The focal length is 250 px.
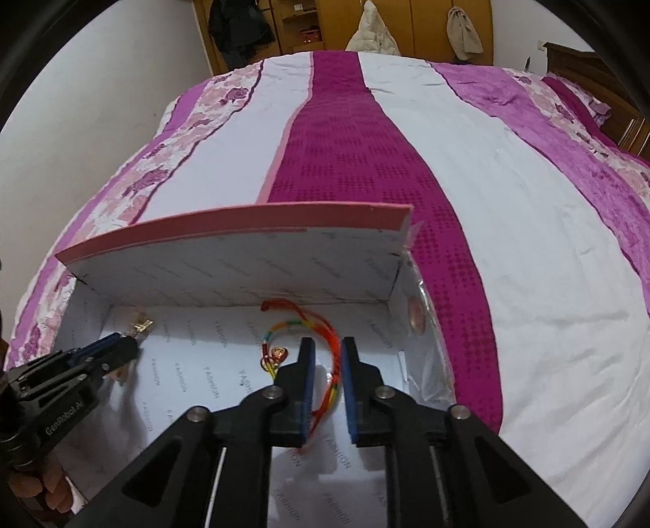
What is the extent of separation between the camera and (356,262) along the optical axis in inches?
4.68

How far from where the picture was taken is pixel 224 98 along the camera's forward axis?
2.143ft

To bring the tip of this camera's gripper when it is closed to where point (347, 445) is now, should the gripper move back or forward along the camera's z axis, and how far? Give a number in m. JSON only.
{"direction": "back", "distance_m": 0.021}

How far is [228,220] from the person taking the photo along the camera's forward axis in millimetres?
100

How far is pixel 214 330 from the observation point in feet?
0.521

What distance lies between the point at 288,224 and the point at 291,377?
6.1 cm

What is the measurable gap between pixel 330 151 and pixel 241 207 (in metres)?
0.243

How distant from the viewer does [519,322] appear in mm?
126

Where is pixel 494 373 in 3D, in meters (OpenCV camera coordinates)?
(0.099, 0.053, 0.114)

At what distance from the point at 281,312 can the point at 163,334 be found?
98mm

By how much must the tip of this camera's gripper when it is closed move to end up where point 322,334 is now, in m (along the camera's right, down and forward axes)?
(-0.003, -0.005, 0.018)

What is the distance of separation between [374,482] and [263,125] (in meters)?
0.548

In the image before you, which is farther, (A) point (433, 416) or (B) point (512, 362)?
(B) point (512, 362)

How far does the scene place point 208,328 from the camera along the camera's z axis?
160 millimetres

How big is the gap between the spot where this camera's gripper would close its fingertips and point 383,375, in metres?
0.035

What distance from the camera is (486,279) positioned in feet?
0.492

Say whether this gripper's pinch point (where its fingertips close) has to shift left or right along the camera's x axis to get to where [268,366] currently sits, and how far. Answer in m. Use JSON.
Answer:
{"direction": "left", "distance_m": 0.035}

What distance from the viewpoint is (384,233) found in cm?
9.6

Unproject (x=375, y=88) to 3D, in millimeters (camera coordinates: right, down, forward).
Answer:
(152, -586, 576)

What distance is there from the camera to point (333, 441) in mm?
110

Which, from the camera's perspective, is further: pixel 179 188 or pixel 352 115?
pixel 352 115

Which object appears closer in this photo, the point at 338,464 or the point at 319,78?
the point at 338,464

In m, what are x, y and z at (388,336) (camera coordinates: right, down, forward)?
(0.038, 0.033, 0.143)

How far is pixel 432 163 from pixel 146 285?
12.37 inches

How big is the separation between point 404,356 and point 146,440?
0.179m

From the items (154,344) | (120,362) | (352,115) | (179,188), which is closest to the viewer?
(120,362)

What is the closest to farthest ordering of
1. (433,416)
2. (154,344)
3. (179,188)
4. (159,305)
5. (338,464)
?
(433,416) → (338,464) → (154,344) → (159,305) → (179,188)
